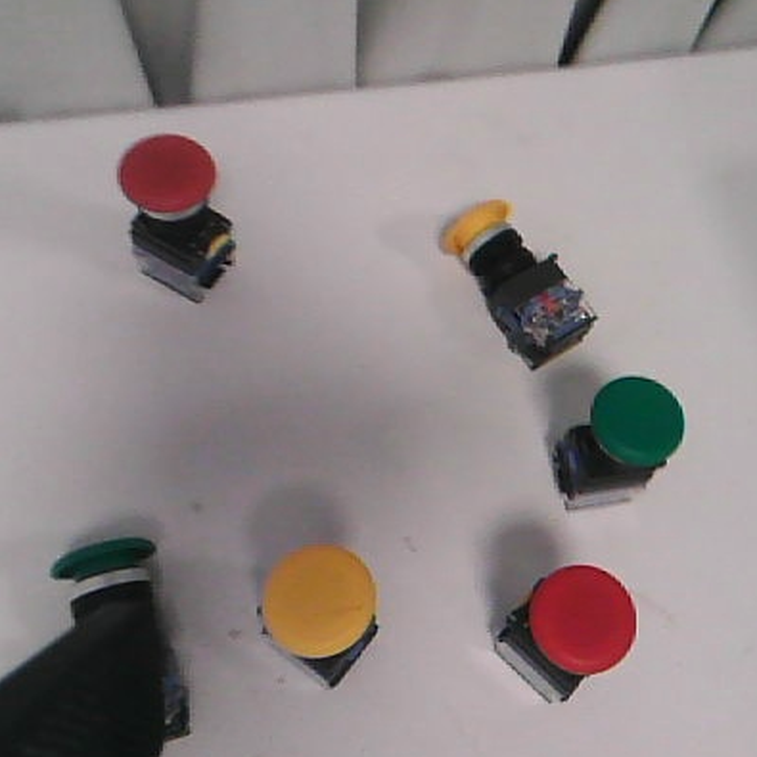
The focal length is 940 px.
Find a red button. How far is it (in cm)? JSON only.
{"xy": [583, 616], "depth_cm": 33.6}
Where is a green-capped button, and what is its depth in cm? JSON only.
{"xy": [639, 414], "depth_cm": 37.4}
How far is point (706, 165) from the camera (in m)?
0.533
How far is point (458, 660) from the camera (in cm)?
39.7
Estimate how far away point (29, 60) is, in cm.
44.4
